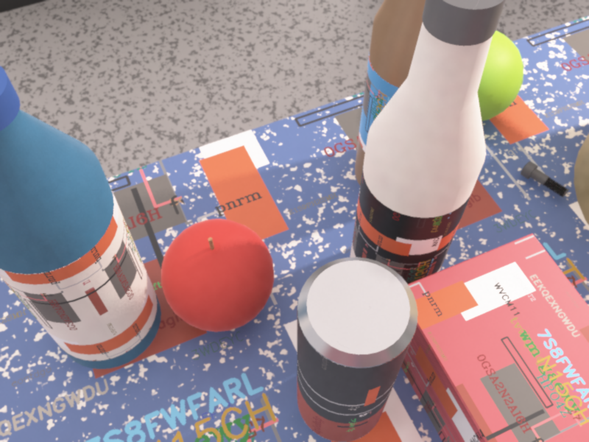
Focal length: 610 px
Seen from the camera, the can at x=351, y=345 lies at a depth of 255 millimetres.
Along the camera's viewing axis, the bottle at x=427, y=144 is 280 millimetres out.
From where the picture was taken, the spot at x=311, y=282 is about 273 millimetres away.
